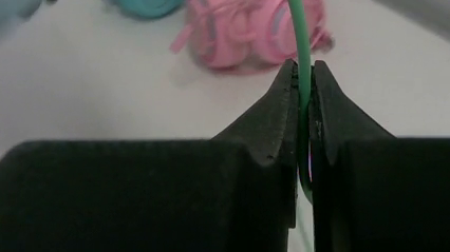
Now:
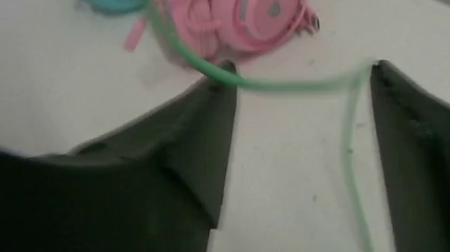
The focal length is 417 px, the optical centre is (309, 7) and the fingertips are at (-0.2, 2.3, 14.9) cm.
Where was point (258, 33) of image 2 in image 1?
[285, 47]
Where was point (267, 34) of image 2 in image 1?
[291, 49]
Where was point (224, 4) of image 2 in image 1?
[260, 20]
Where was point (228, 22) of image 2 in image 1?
[262, 36]
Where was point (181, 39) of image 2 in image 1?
[219, 47]
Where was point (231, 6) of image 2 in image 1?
[267, 22]
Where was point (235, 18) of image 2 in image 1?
[268, 32]
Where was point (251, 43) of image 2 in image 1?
[277, 56]
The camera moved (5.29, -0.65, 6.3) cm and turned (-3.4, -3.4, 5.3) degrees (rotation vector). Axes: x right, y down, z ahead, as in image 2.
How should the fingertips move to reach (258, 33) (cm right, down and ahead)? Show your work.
In image 1: (285, 47)
Lens distortion: small
Without the rotation = (285, 47) rotated by (3.4, 3.4, -5.3) degrees = (312, 23)
Parallax in x = 312 - 258 = 54 px
Pixels from centre = 312 - 309 = 3 px
Depth = (focal length * move right - pixels from centre * move ahead) / parallax = (417 * 5.29 - 3 * 6.3) / 54 = (2205.93 - 18.9) / 54 = 2187.03 / 54 = 40.5 cm
Right of the camera = (x - centre x) * depth / focal length = (258 - 309) * 40.5 / 417 = -5.0 cm
Down from the camera = (y - centre y) * depth / focal length = (33 - 7) * 40.5 / 417 = 2.5 cm
From the fingertips = (right, down, depth) - fingertips = (-5.0, 2.5, 40.5) - (-0.2, 2.3, 14.9) = (-4.8, 0.2, 25.6) cm
Between the fingers? no
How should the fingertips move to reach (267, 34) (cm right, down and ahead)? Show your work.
In image 1: (291, 49)
Lens distortion: small
Without the rotation = (291, 49) rotated by (3.4, 3.4, -5.3) degrees = (319, 24)
Parallax in x = 319 - 267 = 52 px
Pixels from centre = 319 - 309 = 10 px
Depth = (focal length * move right - pixels from centre * move ahead) / parallax = (417 * 5.29 - 10 * 6.3) / 52 = (2205.93 - 63) / 52 = 2142.93 / 52 = 41.2 cm
Right of the camera = (x - centre x) * depth / focal length = (267 - 309) * 41.2 / 417 = -4.1 cm
Down from the camera = (y - centre y) * depth / focal length = (34 - 7) * 41.2 / 417 = 2.7 cm
From the fingertips = (right, down, depth) - fingertips = (-4.1, 2.7, 41.2) - (-0.2, 2.3, 14.9) = (-3.9, 0.4, 26.3) cm
Between the fingers? no
